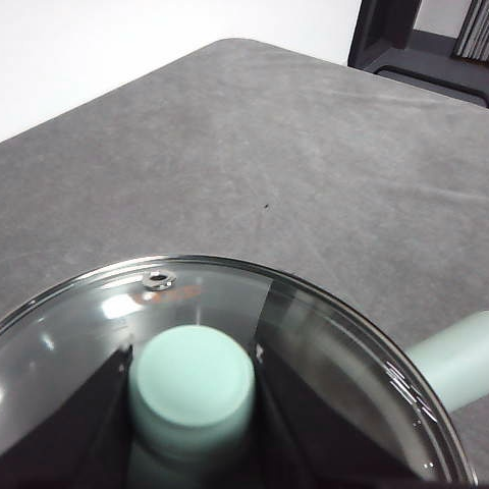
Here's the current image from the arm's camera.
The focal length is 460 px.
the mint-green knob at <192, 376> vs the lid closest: the mint-green knob
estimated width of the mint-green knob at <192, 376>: 1.0 inches
